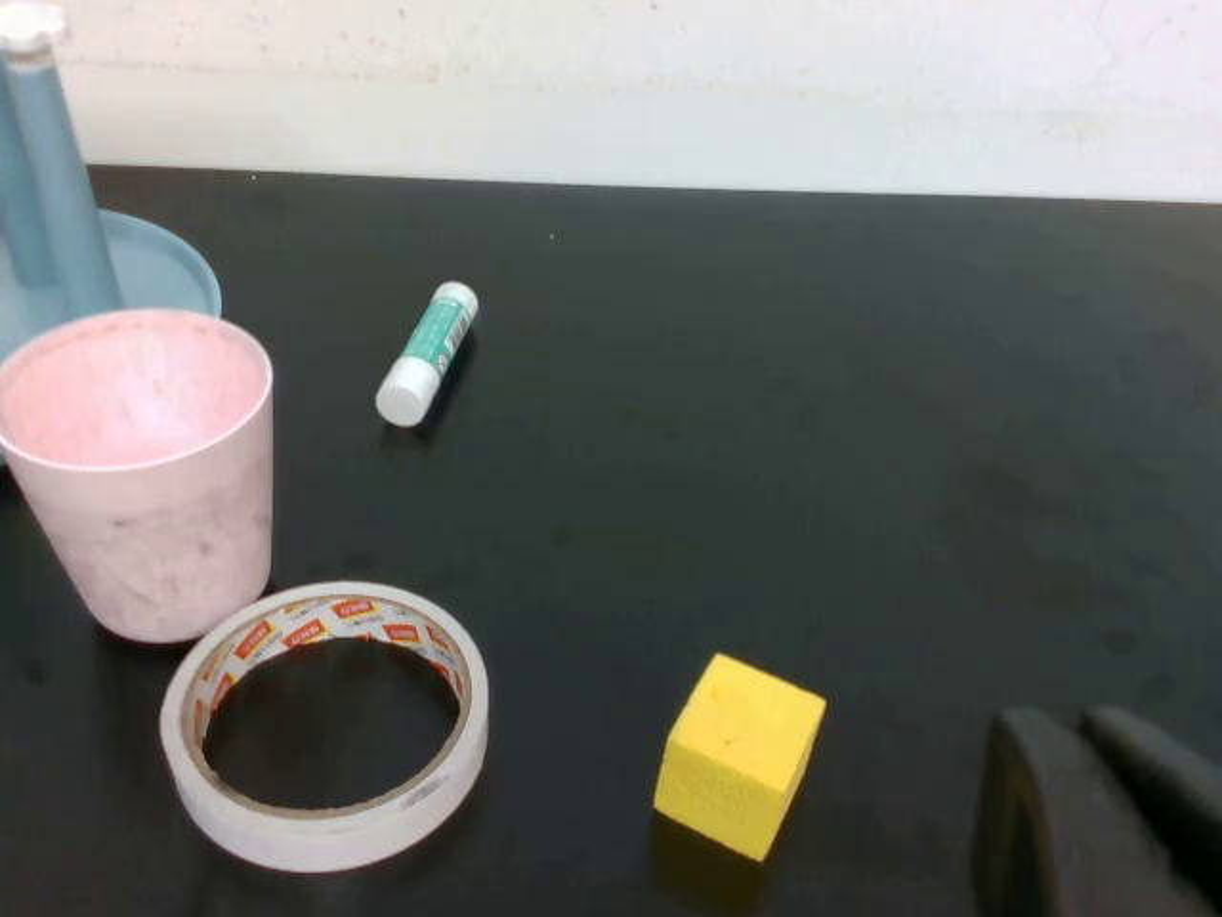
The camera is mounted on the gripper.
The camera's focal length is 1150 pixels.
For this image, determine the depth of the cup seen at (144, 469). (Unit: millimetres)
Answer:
The cup seen at (144, 469) sits about 311 millimetres away.
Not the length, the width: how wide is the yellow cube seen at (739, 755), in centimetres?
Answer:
Around 3.6 centimetres across.
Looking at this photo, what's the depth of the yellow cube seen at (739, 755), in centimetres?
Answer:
30.4 centimetres or so.
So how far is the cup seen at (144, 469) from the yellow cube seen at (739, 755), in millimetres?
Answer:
That's roughly 176 millimetres.
